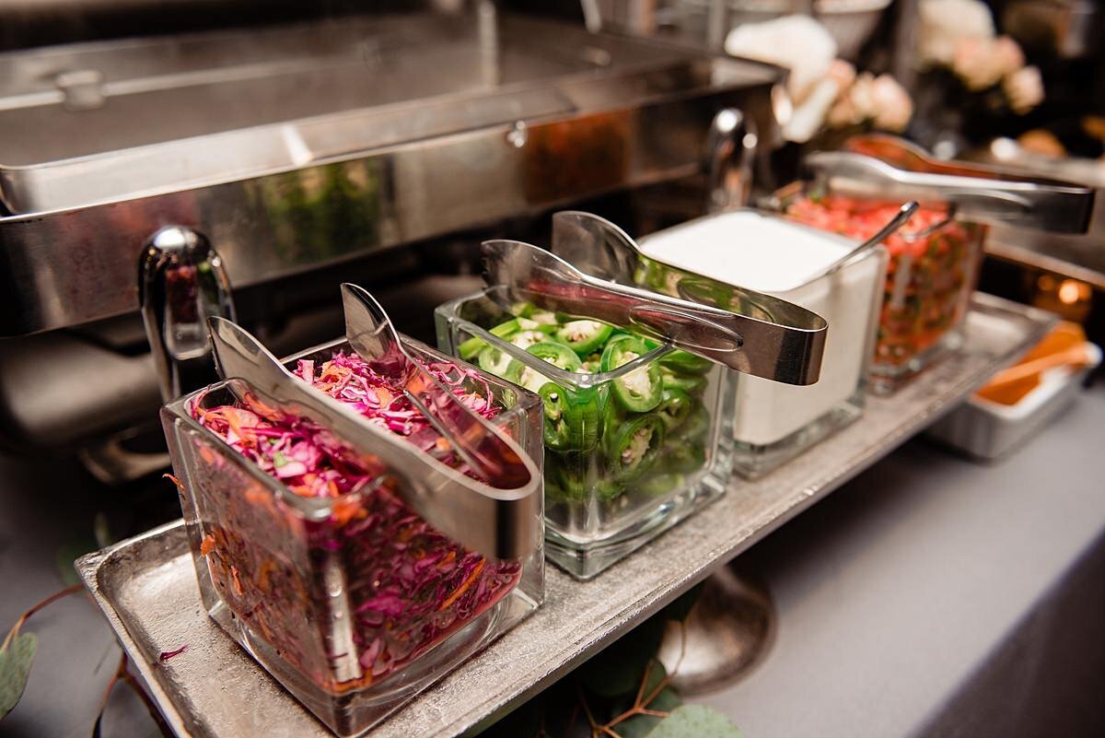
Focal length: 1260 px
To pick up the white sour cream near 791,282, how wide is it across, in millimeters?
Answer:
101
Determine whether the square glass bowl near 611,439 is narrower than 300 millimetres. True or false?
Answer:
true
Quick check: width of the shredded red cabbage near 354,533, in millimeters?
Answer:
111
From the white sour cream near 791,282, how far is the shredded red cabbage near 354,533, in millimeters?
Answer:
242
